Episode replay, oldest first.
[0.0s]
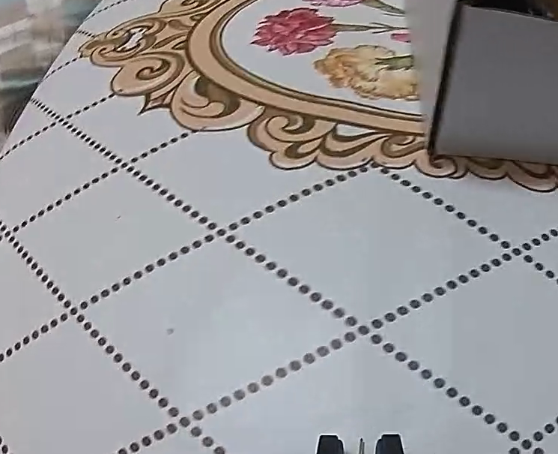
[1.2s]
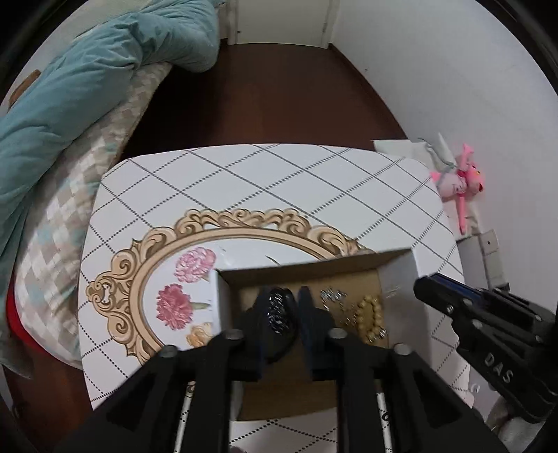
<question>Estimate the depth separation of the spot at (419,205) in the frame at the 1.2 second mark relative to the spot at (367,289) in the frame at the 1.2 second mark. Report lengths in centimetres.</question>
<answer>5.5 cm</answer>
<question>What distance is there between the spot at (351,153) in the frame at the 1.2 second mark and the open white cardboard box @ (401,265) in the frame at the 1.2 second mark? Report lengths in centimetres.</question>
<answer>19.1 cm</answer>
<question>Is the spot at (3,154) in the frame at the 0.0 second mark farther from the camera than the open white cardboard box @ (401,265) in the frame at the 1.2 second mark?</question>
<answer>yes</answer>
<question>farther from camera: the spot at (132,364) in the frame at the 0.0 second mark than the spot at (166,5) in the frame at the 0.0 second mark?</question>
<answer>no</answer>
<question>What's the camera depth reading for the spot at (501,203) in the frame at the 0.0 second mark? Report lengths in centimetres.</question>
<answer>16.0 cm</answer>
